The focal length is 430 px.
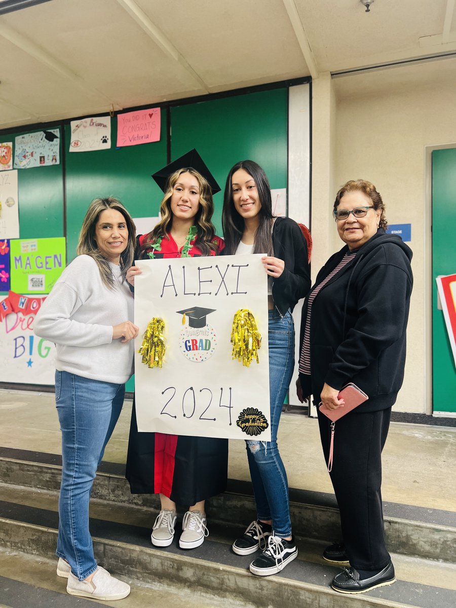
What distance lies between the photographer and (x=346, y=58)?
3.08m

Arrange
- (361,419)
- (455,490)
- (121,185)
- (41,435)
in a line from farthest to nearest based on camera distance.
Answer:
(121,185)
(41,435)
(455,490)
(361,419)

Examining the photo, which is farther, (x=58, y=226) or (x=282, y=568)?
(x=58, y=226)

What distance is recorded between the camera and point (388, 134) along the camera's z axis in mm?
3467

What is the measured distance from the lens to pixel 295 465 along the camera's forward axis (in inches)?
93.6

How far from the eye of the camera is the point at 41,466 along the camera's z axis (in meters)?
2.46

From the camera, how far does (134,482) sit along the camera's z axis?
187cm

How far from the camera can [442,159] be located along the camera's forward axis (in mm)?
3352

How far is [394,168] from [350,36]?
1057 mm

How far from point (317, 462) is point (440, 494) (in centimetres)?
62

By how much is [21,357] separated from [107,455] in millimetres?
2251

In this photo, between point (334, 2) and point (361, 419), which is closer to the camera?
point (361, 419)

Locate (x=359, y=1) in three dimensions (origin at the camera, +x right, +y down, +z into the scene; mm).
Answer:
(750, -1726, 2467)

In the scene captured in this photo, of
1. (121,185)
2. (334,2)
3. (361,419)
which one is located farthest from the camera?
(121,185)

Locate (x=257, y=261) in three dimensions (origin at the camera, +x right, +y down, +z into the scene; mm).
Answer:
(109, -159, 1626)

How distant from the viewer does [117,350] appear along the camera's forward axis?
5.63ft

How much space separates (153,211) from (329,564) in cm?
306

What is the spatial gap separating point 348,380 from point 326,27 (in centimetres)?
237

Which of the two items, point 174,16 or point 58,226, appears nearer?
point 174,16

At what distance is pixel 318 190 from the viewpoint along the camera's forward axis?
131 inches

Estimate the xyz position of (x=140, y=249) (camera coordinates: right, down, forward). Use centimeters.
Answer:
(-38, -24, 187)

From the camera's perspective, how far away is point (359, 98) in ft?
11.7

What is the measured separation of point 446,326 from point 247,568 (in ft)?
8.02
